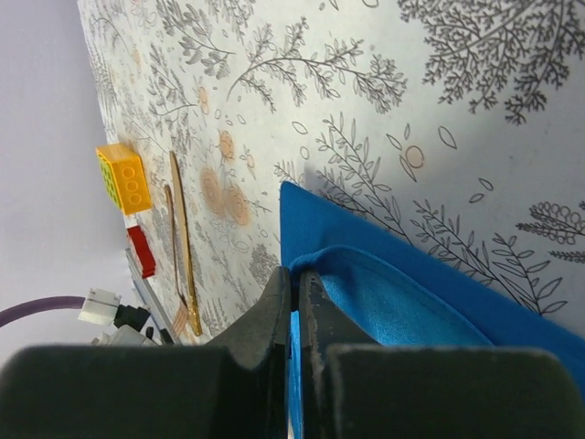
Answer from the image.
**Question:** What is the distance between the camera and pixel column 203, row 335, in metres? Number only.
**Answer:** 0.447

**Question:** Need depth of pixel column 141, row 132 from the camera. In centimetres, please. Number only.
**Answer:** 41.4

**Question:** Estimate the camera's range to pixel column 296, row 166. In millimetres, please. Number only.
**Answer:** 189

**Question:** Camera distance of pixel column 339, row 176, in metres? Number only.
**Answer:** 0.164

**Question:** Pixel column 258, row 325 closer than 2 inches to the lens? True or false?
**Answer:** False.

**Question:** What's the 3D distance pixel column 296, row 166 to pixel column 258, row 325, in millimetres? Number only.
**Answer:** 113

